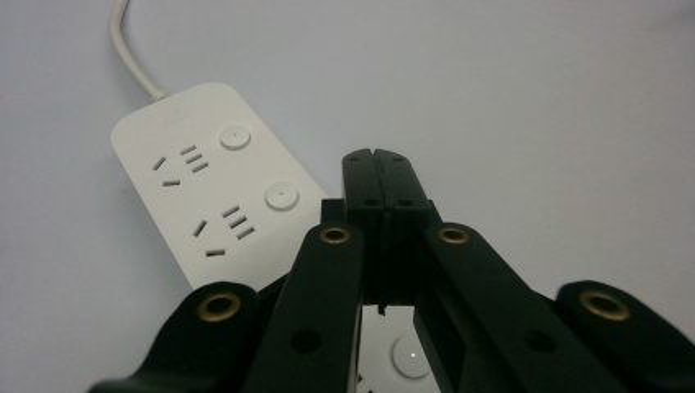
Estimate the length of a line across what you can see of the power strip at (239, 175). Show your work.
Real size ≈ 6.7 cm
Edges: (156, 223), (285, 149)
Size in the image = sqrt((285 - 156)^2 + (223 - 149)^2) = 149 px
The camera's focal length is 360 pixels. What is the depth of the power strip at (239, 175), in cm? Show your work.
Distance = focal length * real size / size in the image = 360 * 6.7 / 149 = 16.2 cm
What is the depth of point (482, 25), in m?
0.294
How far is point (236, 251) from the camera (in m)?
0.146
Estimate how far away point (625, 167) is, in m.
0.219
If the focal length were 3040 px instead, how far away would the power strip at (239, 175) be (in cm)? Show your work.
Distance = focal length * real size / size in the image = 3040 * 6.7 / 149 = 136.7 cm
